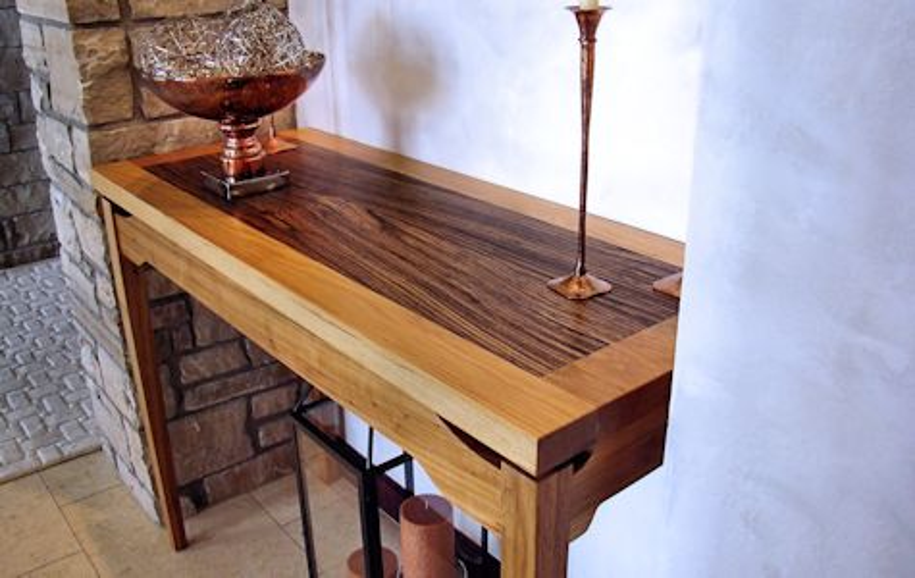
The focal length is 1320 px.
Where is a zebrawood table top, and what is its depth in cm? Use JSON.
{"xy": [432, 282], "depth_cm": 195.3}
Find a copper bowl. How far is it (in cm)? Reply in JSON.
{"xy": [237, 108], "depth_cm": 231.5}
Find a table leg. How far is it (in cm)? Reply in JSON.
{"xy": [145, 382], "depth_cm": 263.6}
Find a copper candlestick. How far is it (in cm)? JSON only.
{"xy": [582, 276], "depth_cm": 191.2}
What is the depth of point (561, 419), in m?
1.652
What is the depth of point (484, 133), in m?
2.342
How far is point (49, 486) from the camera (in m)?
3.020
